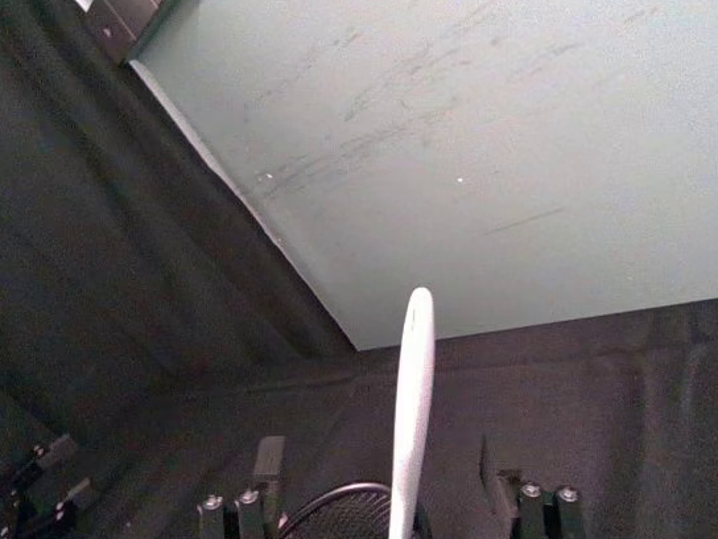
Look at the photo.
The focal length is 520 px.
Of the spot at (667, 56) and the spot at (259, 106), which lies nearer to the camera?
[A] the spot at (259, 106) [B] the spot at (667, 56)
B

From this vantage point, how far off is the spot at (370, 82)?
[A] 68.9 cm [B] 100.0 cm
A

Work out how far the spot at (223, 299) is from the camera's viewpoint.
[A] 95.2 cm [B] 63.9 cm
A

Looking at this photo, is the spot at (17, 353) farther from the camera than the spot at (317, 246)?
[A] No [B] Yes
A

